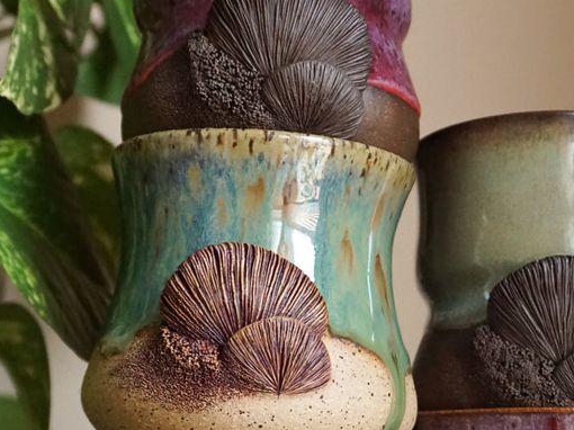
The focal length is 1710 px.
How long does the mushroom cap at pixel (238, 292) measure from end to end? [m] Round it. 0.04 m.
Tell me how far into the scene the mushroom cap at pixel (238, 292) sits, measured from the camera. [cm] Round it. 46 cm.
